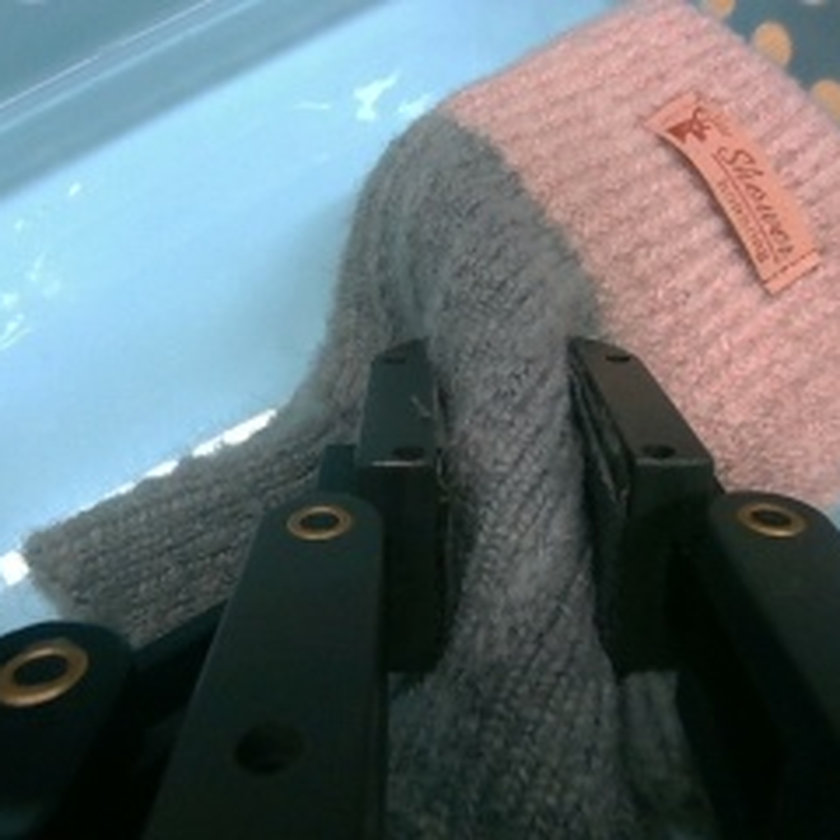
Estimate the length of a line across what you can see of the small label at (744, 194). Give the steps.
Real span: about 3.8 cm
Endpoints: (677, 102), (803, 274)
Span in the image = sqrt((803 - 677)^2 + (274 - 102)^2) = 213 px
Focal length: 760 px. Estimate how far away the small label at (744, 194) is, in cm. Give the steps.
Distance from the camera = focal length * real span / span in the image = 760 * 3.8 / 213 = 13.6 cm
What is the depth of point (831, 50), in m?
0.130
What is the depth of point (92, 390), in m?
0.140
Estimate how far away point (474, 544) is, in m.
0.092
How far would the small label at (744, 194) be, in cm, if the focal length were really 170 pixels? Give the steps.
Distance from the camera = focal length * real span / span in the image = 170 * 3.8 / 213 = 3.0 cm
